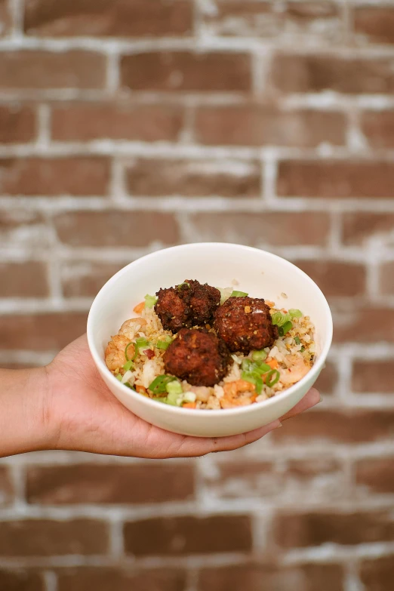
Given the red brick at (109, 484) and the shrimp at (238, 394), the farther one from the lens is the red brick.
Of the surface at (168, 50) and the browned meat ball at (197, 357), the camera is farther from the surface at (168, 50).
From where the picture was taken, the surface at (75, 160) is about 0.802 metres away.
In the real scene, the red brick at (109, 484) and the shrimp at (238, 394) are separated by 0.347 metres, point to point.
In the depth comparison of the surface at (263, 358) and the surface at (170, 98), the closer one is the surface at (263, 358).
